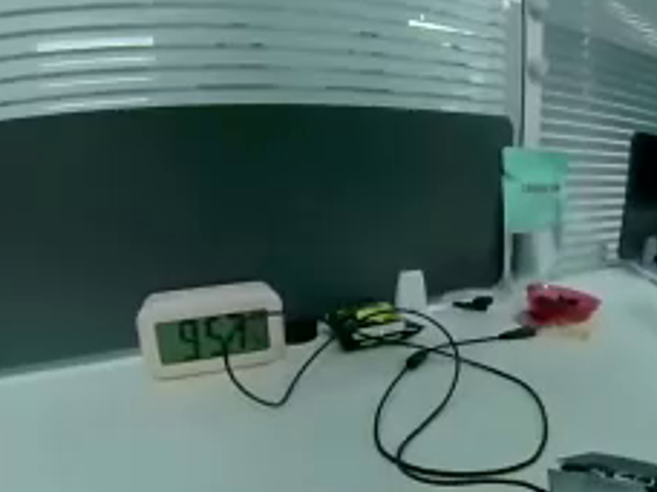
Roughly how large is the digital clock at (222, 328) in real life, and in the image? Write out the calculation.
True size ~ 13.9 cm
Edges: (139, 338), (282, 321)
Size in the image = sqrt((282 - 139)**2 + (338 - 321)**2) = 144 px
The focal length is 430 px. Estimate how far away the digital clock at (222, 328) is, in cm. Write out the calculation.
Distance from the camera = focal length * true size / size in the image = 430 * 13.9 / 144 = 41.5 cm
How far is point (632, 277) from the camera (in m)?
0.71
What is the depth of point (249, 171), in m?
0.43
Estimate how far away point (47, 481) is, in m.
0.27
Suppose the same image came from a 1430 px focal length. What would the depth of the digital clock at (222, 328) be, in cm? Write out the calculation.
Distance from the camera = focal length * true size / size in the image = 1430 * 13.9 / 144 = 138.0 cm
